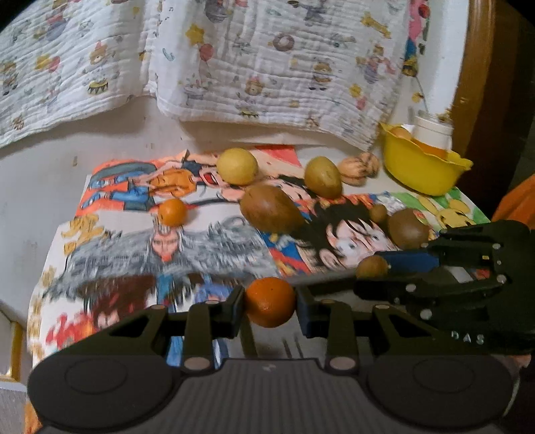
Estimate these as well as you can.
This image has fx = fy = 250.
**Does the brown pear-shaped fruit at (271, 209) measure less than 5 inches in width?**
Yes.

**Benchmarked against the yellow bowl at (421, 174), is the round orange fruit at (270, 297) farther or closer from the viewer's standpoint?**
Closer.

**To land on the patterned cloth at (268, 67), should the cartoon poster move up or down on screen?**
Up.

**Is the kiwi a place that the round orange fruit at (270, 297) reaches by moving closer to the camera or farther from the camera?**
Farther.

